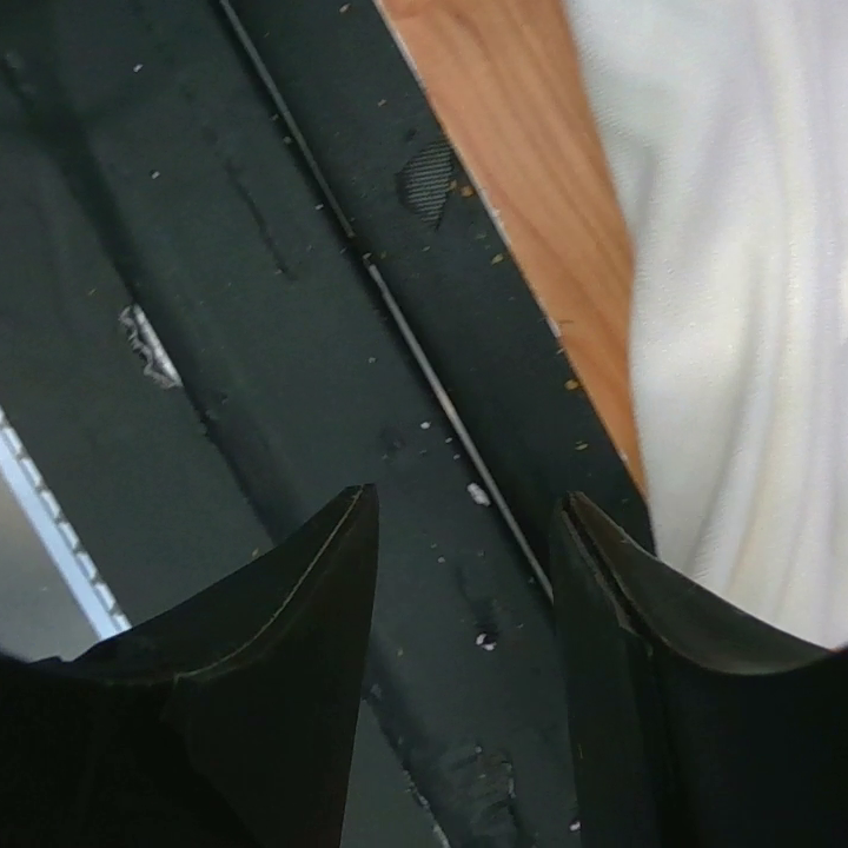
Please say if the black rail at pixel (251, 266) is on the left or right of the tool. -> Left
Suppose you drive the end effector forward by 20 cm. Would you still come up short of the black rail at pixel (251, 266)? (Y/N) -> N
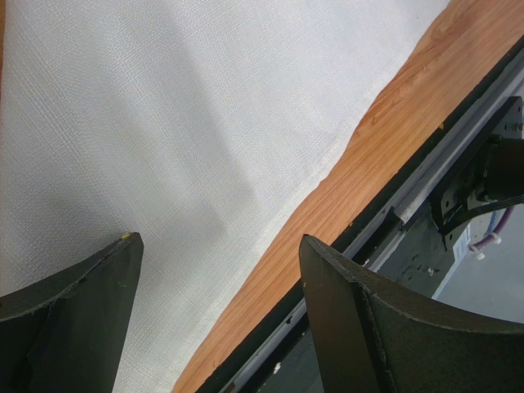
Please say if the cloth at pixel (178, 123) is on the left or right of the tool. -> Left
Suppose you drive the end effector forward by 5.8 cm. Would you still come up short of the cloth at pixel (178, 123)? (Y/N) -> N
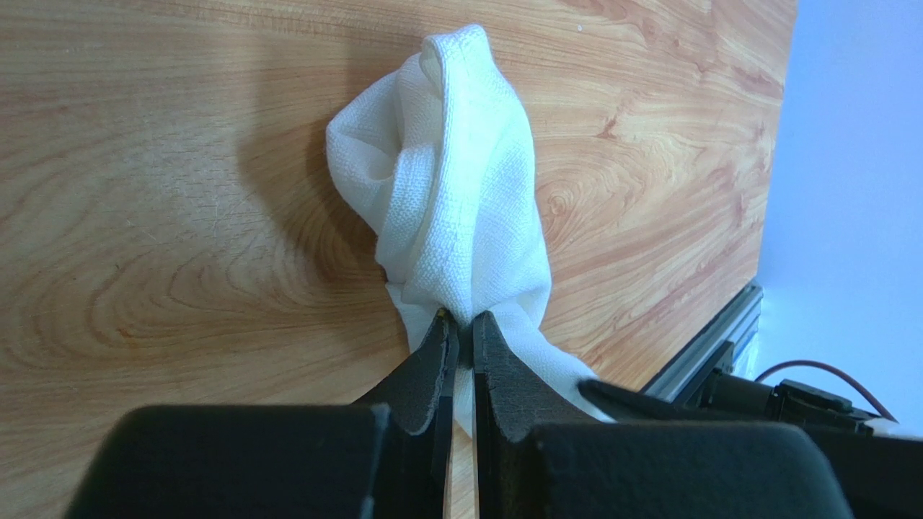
Suppose you drive the end effector forward by 3 cm. Would you still come up short of the napkin at pixel (465, 184)? (Y/N) -> N
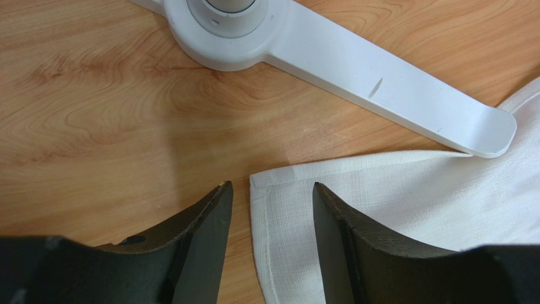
Suppose you drive the end effector forward by 8 cm. Would you still come up short of the white stand at pixel (387, 82)? (Y/N) -> N
